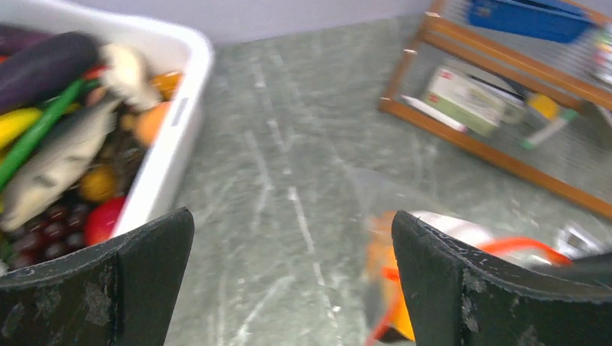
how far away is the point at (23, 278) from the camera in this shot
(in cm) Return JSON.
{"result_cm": 7.1}
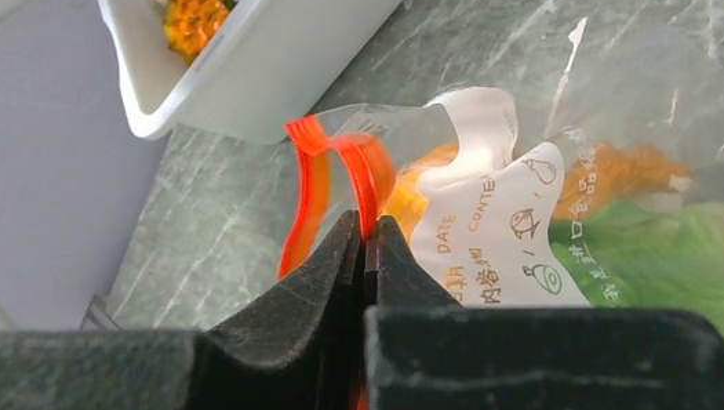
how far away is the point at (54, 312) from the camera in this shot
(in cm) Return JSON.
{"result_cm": 76.9}
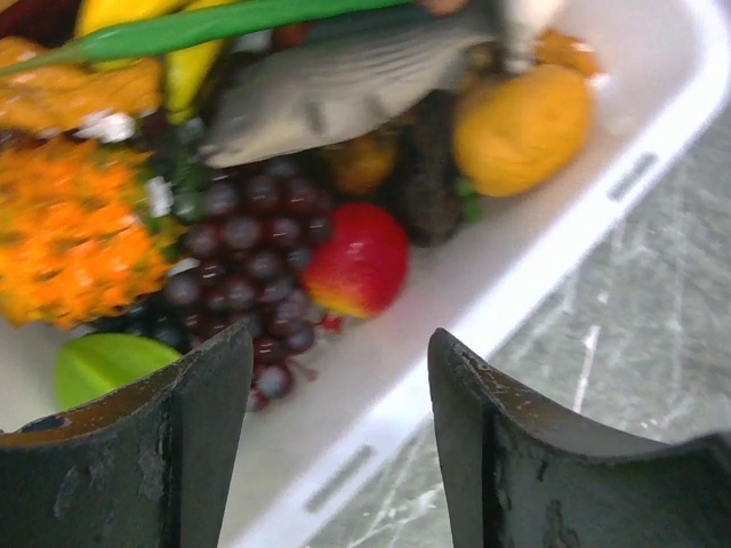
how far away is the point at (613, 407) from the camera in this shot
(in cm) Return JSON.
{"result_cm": 41.8}
